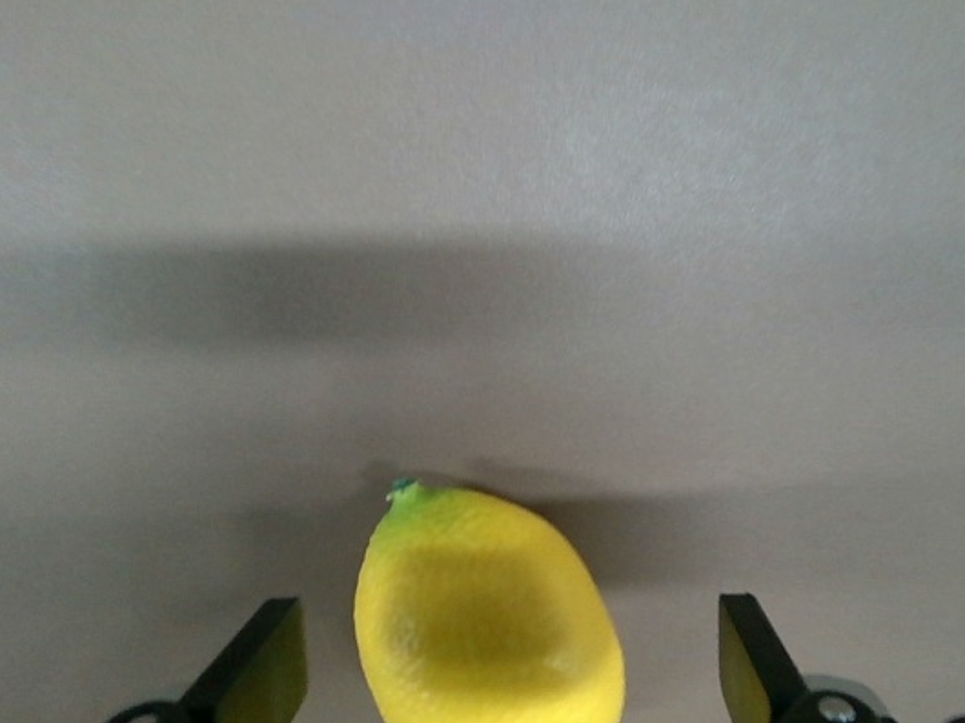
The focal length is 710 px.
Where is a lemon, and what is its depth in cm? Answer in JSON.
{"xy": [492, 660], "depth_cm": 15.1}
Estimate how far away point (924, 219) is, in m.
0.194
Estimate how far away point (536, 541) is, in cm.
17.2
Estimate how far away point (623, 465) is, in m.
0.200
